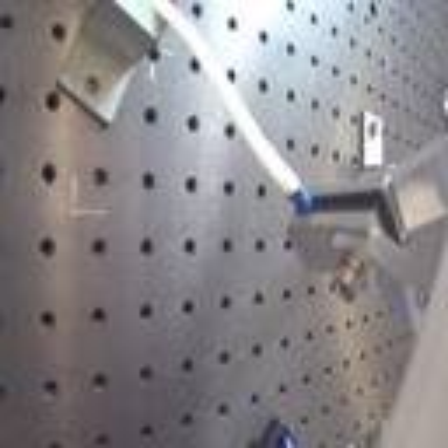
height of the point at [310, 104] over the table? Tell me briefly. The point at [310, 104] is 0.0 centimeters above the table.
